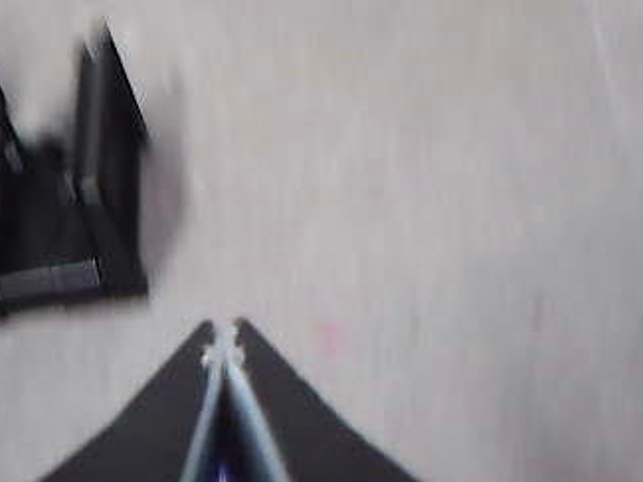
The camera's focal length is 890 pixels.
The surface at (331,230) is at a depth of 0.44 m.
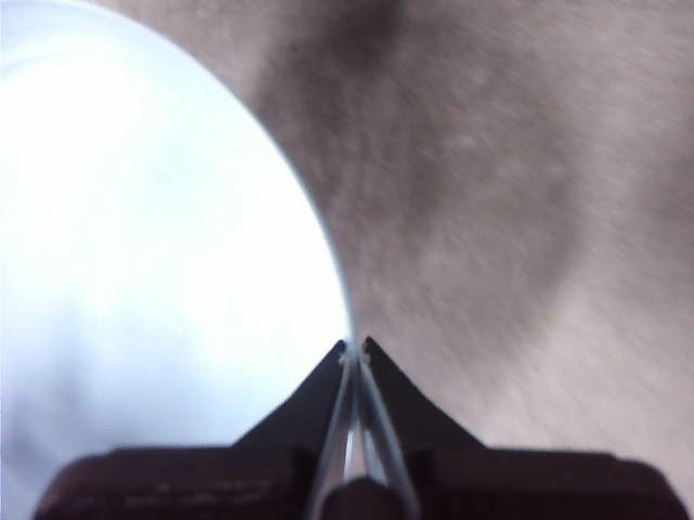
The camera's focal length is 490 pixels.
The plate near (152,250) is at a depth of 0.17 m.
